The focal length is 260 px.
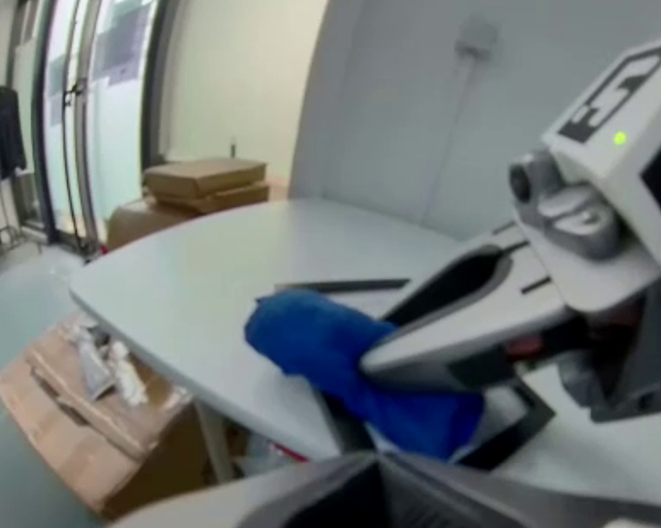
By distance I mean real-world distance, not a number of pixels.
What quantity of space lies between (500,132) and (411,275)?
480 millimetres

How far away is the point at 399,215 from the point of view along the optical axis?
0.67 meters

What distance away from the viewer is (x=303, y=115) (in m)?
0.65

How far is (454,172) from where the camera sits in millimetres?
593

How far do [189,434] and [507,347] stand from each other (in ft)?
1.75

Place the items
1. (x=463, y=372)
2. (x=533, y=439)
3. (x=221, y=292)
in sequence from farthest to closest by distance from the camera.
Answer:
(x=221, y=292)
(x=533, y=439)
(x=463, y=372)

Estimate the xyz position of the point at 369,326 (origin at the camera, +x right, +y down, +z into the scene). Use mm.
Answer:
(20, 32, 131)

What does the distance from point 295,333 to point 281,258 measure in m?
0.20

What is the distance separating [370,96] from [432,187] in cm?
27.1

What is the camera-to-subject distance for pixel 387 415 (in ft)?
0.37

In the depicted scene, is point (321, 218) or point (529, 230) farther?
point (321, 218)

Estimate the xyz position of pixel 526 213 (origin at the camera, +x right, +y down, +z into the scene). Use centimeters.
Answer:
(8.9, -2.8, 10.1)

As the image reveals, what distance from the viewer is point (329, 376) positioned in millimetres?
125

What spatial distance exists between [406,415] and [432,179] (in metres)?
0.62

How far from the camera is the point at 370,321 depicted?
0.440 feet

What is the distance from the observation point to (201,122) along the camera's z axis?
3.723 feet

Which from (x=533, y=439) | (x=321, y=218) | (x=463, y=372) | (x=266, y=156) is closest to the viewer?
(x=463, y=372)

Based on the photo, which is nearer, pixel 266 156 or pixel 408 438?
pixel 408 438

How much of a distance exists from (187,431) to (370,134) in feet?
2.48

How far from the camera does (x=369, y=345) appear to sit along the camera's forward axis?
12.6 cm

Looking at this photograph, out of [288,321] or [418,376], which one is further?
[288,321]

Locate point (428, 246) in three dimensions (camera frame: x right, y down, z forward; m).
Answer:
(0.189, -0.040, 0.486)

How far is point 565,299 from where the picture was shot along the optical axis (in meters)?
0.06
